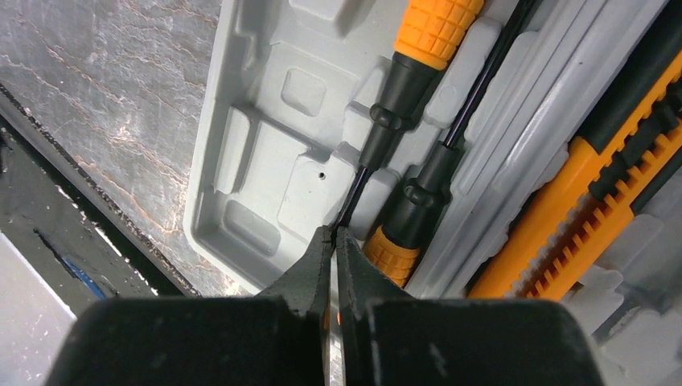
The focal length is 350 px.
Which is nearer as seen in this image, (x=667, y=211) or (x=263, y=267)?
(x=667, y=211)

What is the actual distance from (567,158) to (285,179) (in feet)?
0.368

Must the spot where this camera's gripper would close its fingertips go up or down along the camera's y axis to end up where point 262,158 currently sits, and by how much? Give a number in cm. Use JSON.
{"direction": "up", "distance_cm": 3.4}

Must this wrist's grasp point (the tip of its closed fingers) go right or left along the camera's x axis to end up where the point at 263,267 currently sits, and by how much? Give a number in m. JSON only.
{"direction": "left", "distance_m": 0.039}

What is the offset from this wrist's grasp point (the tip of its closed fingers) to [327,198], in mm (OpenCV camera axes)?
(-4, -15, -2)

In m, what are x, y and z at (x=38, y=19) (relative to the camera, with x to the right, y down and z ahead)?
(-0.198, -0.115, 0.226)

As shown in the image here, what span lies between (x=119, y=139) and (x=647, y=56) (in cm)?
26.2

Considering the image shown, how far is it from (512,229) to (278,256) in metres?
0.114

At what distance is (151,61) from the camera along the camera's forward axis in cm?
19.3

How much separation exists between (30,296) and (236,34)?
386 millimetres

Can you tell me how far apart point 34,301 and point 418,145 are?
0.425 meters

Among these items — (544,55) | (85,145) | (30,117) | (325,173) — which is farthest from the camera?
(30,117)

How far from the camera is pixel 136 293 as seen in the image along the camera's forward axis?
0.269 meters

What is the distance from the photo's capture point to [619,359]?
11.6cm

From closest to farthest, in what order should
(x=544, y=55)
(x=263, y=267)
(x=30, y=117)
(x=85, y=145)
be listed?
(x=544, y=55), (x=263, y=267), (x=85, y=145), (x=30, y=117)

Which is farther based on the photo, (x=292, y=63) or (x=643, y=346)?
(x=292, y=63)

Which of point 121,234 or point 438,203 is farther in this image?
point 121,234

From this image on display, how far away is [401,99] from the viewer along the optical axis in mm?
119

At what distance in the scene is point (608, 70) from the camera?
3.59 inches

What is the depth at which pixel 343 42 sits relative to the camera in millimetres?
135

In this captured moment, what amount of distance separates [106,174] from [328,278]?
22.5 centimetres

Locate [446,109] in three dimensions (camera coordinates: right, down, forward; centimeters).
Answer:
(3.6, -2.8, 11.7)

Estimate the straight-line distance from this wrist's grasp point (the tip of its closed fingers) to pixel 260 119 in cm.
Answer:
6.3

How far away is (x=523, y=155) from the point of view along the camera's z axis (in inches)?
4.21

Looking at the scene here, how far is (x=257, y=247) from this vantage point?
0.187 metres

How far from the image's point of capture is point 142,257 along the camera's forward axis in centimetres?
25.7

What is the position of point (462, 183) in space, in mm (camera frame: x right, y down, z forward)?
(42, -4, 118)
